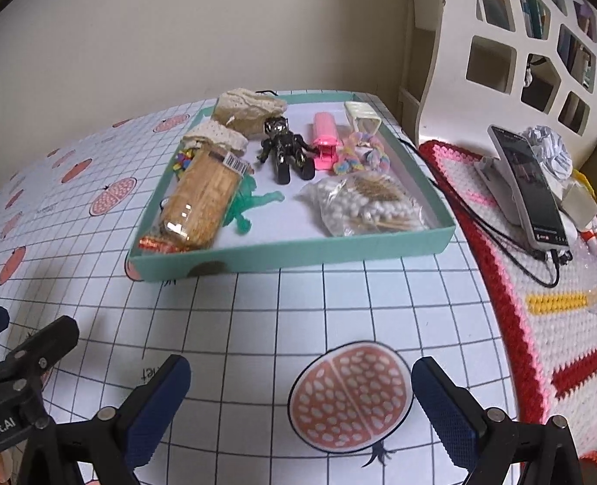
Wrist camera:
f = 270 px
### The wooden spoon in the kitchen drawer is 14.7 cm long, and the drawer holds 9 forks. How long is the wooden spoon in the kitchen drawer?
The wooden spoon is 14.7 cm long.

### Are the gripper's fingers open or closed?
Open

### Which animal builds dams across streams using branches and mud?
The beaver

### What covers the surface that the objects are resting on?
A white cloth with a dark grid and fruit pictures

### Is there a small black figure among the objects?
Yes, there is a small black figure.

### between the surface at column 235, row 380 and the green toy @ column 250, row 204 which is further from camera
The green toy @ column 250, row 204.

### How much farther away does the spot @ column 324, row 139 sit than the shallow teal box @ column 294, row 254?
7.8cm.

